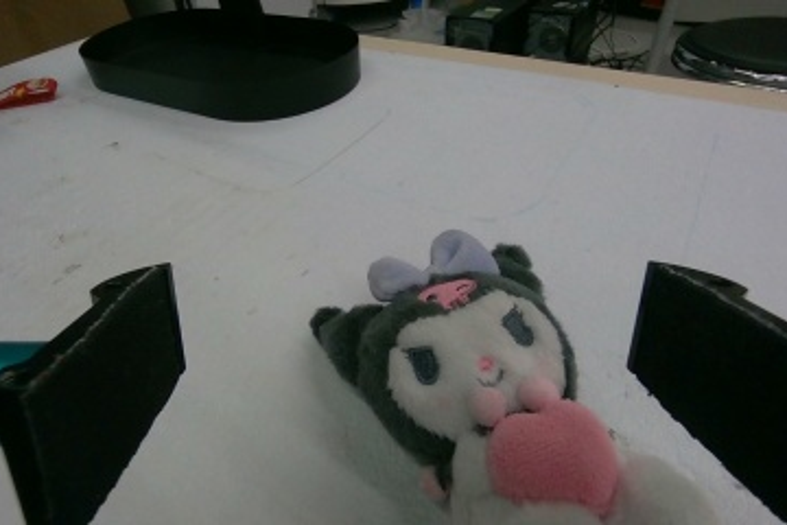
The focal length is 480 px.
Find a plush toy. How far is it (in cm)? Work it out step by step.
Position in the image: (451, 355)
Opposite edges: (422, 483), (574, 372)
Size in the image = sqrt((574 - 422)**2 + (483 - 372)**2) = 188 px
True size ~ 5.3 cm
Distance = focal length * true size / size in the image = 480 * 5.3 / 188 = 13.5 cm
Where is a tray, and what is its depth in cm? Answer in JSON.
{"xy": [219, 64], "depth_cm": 46.6}
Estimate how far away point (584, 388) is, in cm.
17.3
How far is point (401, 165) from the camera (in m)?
0.297
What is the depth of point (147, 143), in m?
0.355
